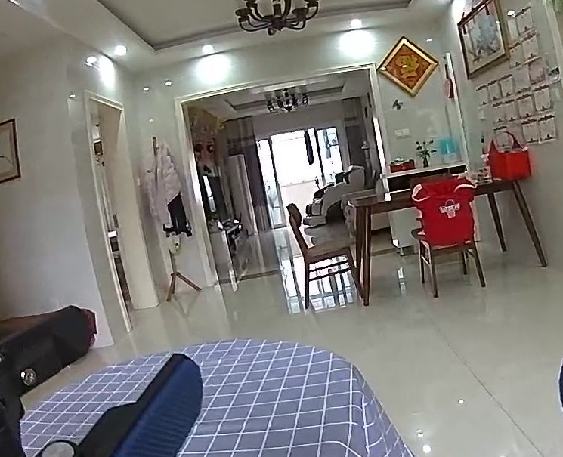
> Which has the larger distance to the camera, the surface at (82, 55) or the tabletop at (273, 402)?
Probably the surface at (82, 55).
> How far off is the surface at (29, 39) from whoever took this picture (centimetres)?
I'd say 302.9 cm.
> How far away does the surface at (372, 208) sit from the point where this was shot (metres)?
3.268 m from the camera.
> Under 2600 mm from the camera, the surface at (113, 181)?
no
